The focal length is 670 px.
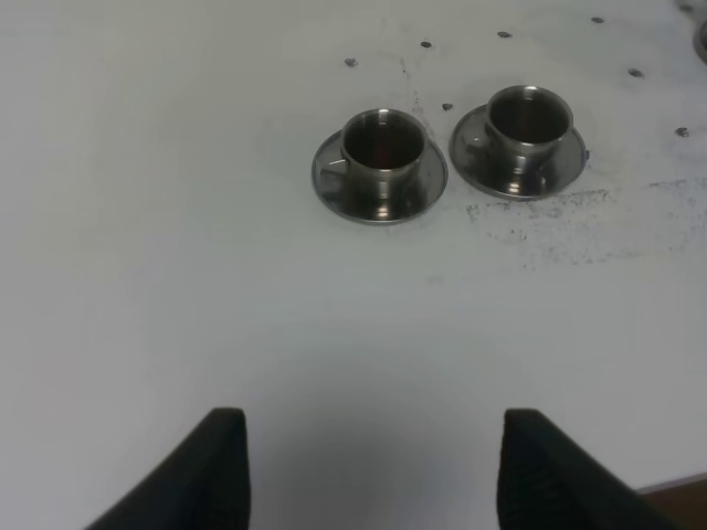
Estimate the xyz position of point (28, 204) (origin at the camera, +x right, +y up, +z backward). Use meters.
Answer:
(-0.227, 0.044, -0.463)

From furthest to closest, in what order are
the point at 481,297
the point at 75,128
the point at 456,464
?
the point at 75,128, the point at 481,297, the point at 456,464

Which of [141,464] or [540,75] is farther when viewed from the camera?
[540,75]

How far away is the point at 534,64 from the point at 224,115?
0.245m

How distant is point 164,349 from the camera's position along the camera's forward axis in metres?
0.400

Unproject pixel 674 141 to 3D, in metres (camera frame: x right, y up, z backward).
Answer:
(0.225, 0.091, -0.483)

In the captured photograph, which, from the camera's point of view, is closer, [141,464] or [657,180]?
[141,464]

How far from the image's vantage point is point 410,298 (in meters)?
0.417

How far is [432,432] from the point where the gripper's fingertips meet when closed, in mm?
253

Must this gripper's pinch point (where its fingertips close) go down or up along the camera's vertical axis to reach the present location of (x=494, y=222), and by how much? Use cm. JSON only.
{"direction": "up", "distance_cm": 6.1}

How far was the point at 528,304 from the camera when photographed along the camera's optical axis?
16.20 inches

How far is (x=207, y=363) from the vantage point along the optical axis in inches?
15.54

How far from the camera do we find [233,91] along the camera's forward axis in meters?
0.521

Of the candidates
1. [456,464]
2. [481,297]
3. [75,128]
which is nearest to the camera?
[456,464]

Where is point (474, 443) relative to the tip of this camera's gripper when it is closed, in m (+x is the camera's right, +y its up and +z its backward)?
(0.059, -0.064, -0.239)

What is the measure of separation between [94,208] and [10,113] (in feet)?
0.403

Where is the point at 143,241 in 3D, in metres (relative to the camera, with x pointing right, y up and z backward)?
(-0.143, 0.018, -0.445)

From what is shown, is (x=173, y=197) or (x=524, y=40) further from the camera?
(x=524, y=40)

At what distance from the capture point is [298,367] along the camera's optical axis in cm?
39.2

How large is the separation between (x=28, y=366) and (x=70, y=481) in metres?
0.079

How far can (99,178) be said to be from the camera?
47.6 cm

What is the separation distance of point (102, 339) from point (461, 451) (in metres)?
0.220

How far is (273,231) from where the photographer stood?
0.448 metres

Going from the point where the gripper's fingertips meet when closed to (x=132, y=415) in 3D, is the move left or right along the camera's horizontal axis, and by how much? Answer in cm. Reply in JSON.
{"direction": "left", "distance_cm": 13.1}

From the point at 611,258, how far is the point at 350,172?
176 mm

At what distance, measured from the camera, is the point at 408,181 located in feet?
1.445

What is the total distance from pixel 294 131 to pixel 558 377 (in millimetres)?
257
